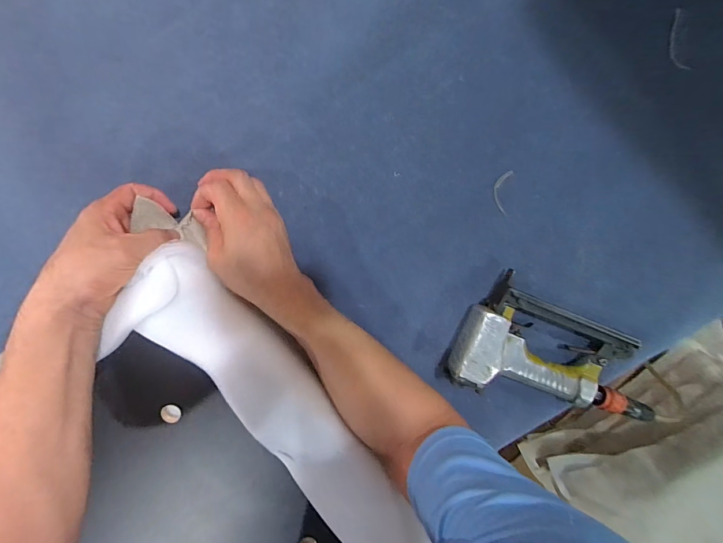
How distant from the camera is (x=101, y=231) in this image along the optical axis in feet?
1.097

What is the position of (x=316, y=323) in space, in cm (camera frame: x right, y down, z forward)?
(-4.6, 5.3, 37.1)

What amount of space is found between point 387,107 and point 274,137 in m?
0.129

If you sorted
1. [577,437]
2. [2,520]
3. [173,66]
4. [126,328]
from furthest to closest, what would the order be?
[577,437] → [173,66] → [126,328] → [2,520]

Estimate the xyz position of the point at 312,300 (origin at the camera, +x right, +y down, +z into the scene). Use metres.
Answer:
(-0.050, 0.029, 0.378)

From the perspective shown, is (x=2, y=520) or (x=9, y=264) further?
(x=9, y=264)

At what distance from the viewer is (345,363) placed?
37.5cm

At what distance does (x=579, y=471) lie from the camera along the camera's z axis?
33.99 inches

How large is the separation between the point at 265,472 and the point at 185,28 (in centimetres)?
48.4

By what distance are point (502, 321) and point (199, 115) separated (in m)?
0.402

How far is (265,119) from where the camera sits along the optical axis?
0.401m

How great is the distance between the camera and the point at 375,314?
43.2 cm

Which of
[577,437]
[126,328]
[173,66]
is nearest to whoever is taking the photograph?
[126,328]

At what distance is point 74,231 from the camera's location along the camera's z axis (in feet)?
1.077

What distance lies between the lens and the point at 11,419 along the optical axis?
0.923ft

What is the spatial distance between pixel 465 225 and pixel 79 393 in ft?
1.365

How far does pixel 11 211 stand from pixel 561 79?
621 mm

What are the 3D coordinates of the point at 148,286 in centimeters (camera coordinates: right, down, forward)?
(-20.1, 1.4, 34.6)

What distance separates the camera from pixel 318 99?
398 mm

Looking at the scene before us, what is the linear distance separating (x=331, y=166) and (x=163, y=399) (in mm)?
307

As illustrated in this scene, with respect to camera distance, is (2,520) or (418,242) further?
(418,242)

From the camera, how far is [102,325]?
1.148 feet
